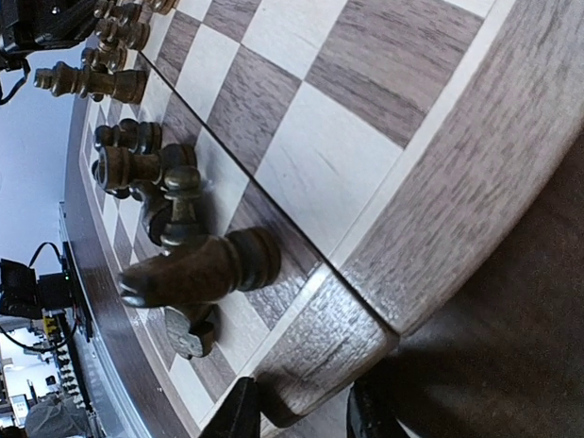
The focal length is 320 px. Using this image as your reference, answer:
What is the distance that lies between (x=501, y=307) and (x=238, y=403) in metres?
0.07

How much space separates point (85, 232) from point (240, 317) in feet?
1.20

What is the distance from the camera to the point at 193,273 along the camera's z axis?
0.249 ft

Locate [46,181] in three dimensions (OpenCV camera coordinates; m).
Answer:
(-0.497, -0.075, 0.515)

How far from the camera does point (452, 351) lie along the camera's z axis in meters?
0.07

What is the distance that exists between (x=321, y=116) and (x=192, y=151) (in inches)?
2.32

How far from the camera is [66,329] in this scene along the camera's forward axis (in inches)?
25.60

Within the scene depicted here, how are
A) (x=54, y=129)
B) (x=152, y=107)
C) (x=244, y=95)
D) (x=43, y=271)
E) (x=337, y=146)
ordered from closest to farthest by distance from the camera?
1. (x=337, y=146)
2. (x=244, y=95)
3. (x=152, y=107)
4. (x=54, y=129)
5. (x=43, y=271)

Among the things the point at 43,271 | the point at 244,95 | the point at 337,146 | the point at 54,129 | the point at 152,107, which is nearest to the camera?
the point at 337,146

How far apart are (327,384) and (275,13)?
0.10 metres

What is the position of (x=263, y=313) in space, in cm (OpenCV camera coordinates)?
(-0.8, 2.7, 8.9)

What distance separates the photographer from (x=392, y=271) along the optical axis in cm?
5.9

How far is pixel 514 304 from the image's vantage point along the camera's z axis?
2.45 inches

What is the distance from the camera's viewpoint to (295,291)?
0.259 ft

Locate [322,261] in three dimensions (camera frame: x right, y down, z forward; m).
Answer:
(0.007, 0.009, 0.071)

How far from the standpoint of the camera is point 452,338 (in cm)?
7.3

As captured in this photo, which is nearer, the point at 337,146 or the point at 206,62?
the point at 337,146

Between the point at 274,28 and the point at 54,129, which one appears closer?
the point at 274,28

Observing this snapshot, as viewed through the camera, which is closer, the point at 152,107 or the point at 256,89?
the point at 256,89

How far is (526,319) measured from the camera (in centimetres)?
6.0

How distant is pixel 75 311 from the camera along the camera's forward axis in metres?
0.44

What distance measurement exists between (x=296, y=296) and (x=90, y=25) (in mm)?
285

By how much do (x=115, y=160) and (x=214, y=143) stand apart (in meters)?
0.04
